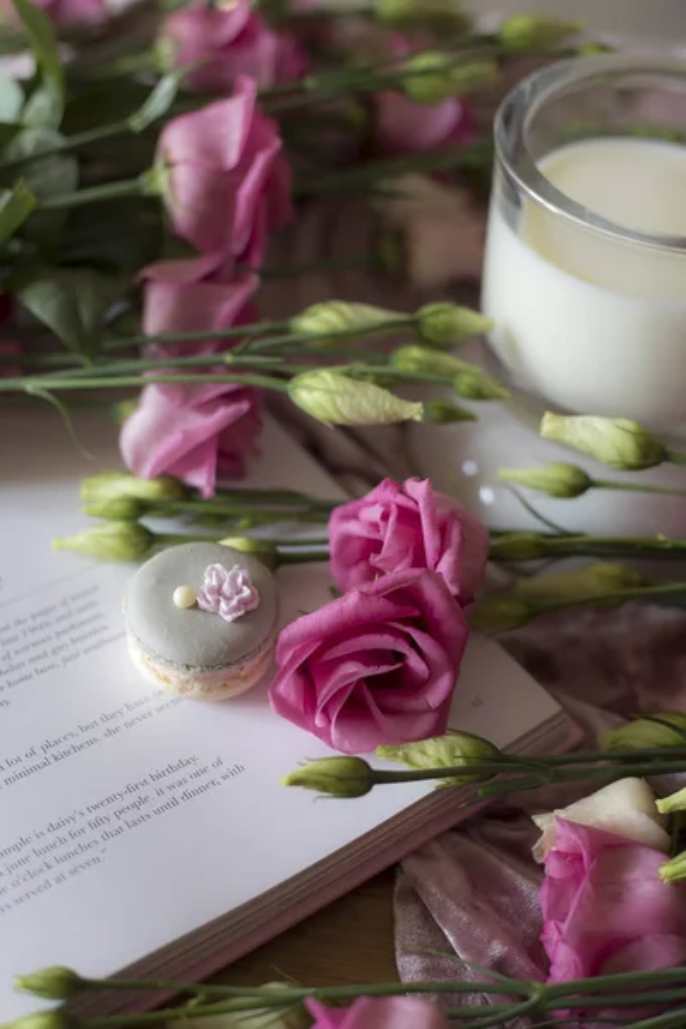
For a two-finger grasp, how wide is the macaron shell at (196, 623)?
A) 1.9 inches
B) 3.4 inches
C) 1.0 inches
A)
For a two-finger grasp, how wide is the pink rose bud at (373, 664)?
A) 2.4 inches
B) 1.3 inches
A)
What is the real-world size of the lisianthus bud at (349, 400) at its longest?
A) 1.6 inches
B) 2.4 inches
A)
